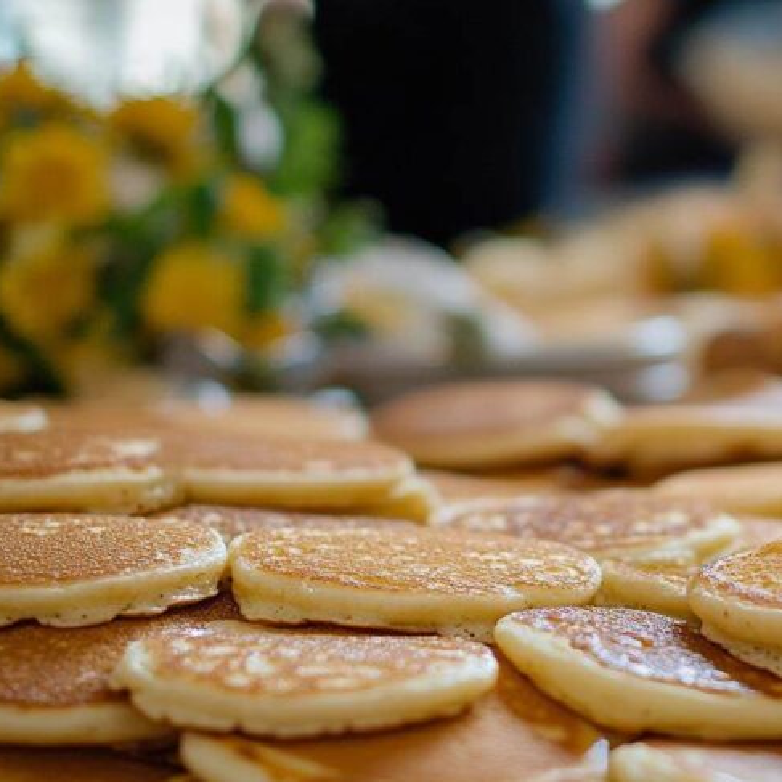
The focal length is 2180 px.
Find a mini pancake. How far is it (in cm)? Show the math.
Location: (429, 777)
Endpoints: (199, 777), (604, 774)
Apparent size = √((604 − 199)² + (777 − 774)²) = 405 px
Real size ≈ 8.0 cm
Distance = focal length × real size / apparent size = 2180 × 8.0 / 405 = 43.1 cm
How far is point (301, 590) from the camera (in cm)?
45.9
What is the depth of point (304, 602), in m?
0.46
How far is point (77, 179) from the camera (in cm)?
59.7
